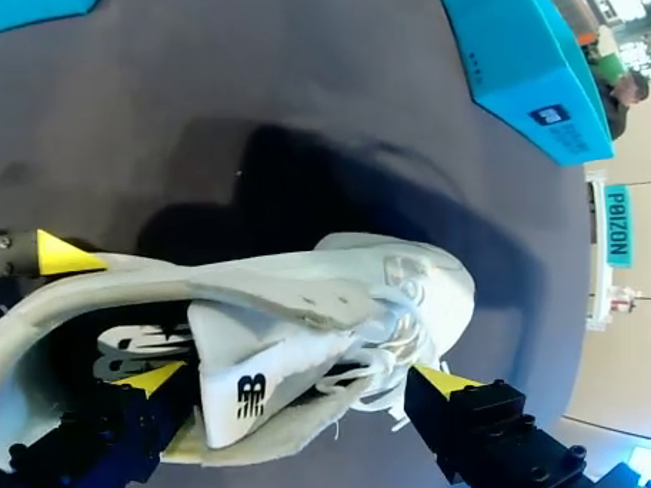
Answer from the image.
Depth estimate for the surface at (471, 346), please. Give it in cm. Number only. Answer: 29
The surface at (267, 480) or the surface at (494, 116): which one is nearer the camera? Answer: surface at (267, 480)
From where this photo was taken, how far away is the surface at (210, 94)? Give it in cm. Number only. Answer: 17
